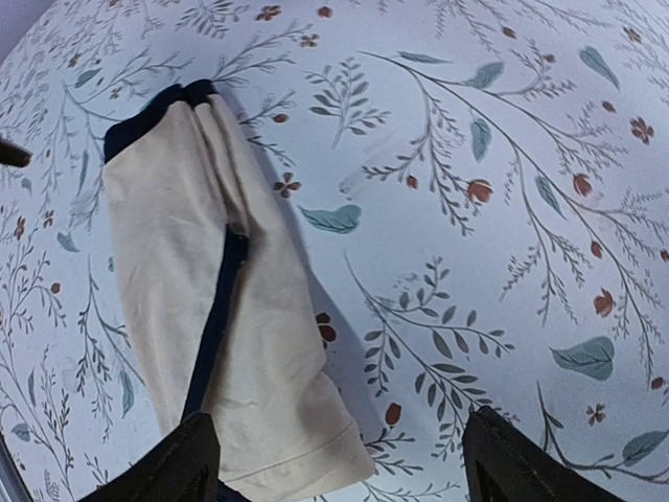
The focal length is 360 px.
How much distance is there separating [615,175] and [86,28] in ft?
1.46

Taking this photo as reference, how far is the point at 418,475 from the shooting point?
126 mm

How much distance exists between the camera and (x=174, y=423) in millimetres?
148

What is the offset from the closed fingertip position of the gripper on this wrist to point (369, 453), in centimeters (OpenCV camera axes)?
(1.3, 3.4, 3.9)

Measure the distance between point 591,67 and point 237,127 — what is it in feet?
0.66

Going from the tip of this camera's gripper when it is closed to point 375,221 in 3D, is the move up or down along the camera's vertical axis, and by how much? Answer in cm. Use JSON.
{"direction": "up", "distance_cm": 6.4}

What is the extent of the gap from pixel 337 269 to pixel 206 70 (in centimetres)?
15.0

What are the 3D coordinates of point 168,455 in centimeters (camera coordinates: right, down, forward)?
(-3.8, 4.7, 6.6)

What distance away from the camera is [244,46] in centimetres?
19.1

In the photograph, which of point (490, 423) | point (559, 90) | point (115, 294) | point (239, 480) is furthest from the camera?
point (115, 294)

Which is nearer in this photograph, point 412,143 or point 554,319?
point 554,319

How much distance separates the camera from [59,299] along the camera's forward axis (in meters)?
0.18

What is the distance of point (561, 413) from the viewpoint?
0.392ft

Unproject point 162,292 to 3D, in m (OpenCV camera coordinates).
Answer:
(-0.083, 0.021, 0.156)

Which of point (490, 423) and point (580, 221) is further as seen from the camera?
point (580, 221)

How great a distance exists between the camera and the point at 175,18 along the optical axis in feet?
0.71

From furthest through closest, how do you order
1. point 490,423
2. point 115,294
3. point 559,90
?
point 115,294
point 559,90
point 490,423

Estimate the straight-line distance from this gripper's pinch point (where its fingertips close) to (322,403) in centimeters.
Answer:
3.7

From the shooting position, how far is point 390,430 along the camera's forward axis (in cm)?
13.3

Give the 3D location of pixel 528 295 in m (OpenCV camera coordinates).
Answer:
(0.081, 0.020, 0.134)

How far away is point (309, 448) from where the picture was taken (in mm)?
123

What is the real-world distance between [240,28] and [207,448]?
22.9cm

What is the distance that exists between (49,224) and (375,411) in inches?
9.59

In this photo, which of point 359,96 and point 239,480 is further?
point 359,96

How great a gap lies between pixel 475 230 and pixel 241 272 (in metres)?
0.10

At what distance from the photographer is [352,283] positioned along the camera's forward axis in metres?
0.15

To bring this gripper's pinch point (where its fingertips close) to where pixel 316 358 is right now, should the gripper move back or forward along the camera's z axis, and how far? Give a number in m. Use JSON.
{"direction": "forward", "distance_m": 0.042}
